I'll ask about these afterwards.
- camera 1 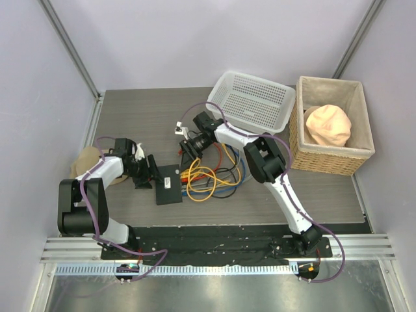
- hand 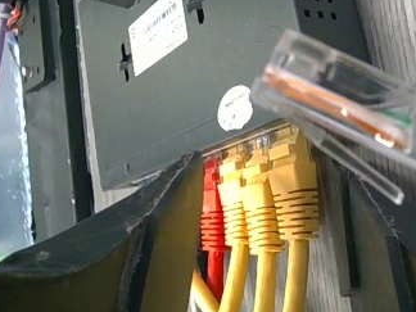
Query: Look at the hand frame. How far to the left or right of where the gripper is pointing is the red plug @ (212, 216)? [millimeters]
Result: 19 mm left
